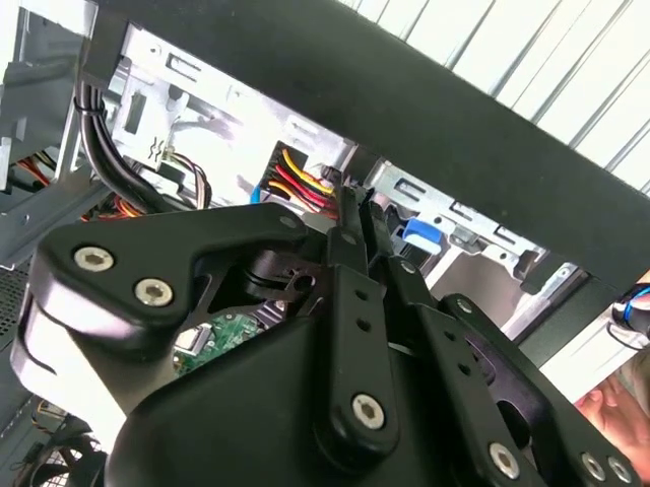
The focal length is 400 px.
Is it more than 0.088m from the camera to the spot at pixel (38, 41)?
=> yep
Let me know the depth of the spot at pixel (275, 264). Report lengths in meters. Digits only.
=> 0.114
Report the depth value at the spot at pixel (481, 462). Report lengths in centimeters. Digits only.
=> 6.3
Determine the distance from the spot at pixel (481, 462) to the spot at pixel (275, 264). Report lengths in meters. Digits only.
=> 0.070
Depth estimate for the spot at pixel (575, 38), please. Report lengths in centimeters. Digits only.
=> 27.9
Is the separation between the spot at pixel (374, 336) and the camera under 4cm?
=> nope
